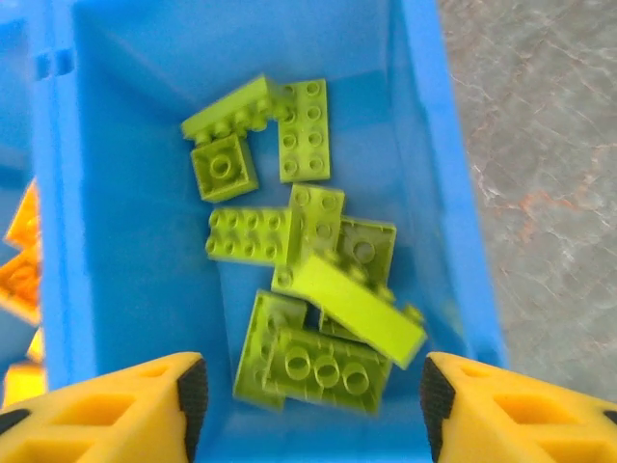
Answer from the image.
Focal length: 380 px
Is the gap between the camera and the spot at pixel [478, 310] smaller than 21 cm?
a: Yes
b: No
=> a
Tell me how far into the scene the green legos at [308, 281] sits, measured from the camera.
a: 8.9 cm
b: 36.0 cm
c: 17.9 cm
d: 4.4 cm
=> c
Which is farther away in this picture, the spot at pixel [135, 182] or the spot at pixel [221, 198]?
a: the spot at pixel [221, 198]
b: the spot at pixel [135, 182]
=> a
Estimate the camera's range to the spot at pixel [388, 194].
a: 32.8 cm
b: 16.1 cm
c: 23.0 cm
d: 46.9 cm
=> c
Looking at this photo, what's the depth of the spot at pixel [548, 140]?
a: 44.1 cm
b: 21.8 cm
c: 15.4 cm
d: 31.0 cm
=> b
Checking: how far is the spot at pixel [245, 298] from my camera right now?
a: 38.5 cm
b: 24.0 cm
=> b
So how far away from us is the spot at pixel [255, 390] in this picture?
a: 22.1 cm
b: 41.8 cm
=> a
